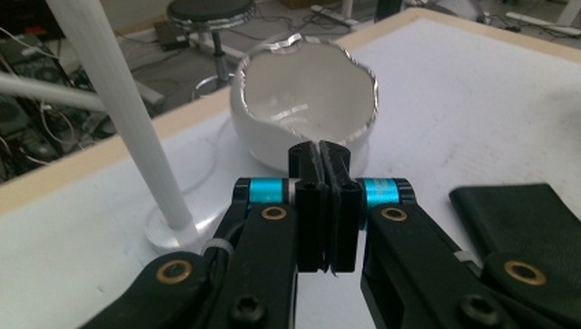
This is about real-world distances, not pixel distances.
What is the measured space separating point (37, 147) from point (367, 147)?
1.364m

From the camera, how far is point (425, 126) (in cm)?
36.2

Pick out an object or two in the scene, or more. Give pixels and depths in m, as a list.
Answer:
- jagged-rimmed white bowl (306, 96): 0.321 m

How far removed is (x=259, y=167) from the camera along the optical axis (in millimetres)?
298

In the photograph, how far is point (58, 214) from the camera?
0.910 ft

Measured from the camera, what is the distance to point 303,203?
0.280 feet

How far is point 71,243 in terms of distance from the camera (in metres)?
0.256

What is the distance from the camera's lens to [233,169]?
0.976 ft

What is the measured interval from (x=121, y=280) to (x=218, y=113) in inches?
9.70

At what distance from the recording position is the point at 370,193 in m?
0.088

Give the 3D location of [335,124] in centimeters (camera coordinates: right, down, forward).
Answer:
(4.6, -4.3, 31.2)

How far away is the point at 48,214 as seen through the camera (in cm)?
27.7

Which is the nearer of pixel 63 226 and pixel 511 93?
pixel 63 226

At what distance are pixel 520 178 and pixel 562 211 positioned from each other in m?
0.056

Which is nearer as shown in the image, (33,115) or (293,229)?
(293,229)

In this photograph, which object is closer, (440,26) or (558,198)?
(558,198)

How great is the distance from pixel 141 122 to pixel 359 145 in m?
0.173

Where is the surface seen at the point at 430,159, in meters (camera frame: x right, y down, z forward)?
(0.152, -0.005, 0.322)
